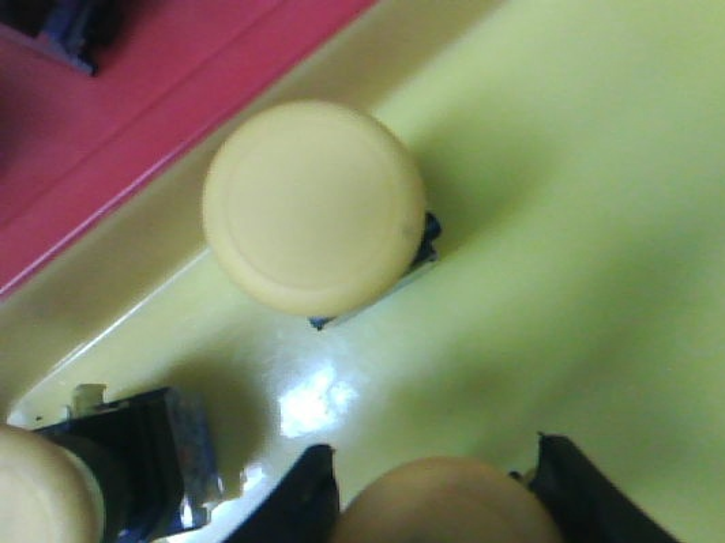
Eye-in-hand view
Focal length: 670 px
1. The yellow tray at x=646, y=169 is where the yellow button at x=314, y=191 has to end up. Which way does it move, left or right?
right
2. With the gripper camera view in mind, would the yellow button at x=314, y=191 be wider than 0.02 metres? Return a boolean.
true
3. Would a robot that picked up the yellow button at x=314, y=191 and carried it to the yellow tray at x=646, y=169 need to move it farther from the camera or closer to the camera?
farther
